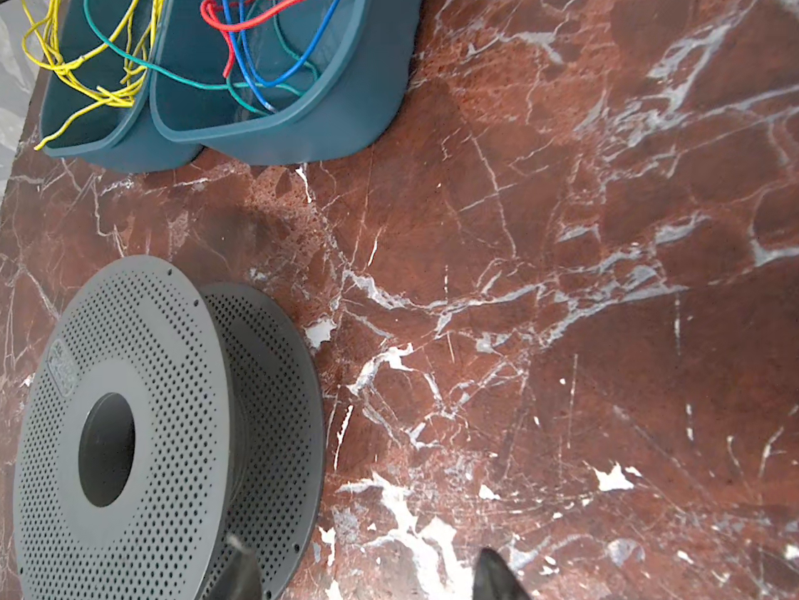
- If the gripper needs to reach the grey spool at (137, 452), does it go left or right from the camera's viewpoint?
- Left.
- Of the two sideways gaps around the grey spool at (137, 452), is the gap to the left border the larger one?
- No.
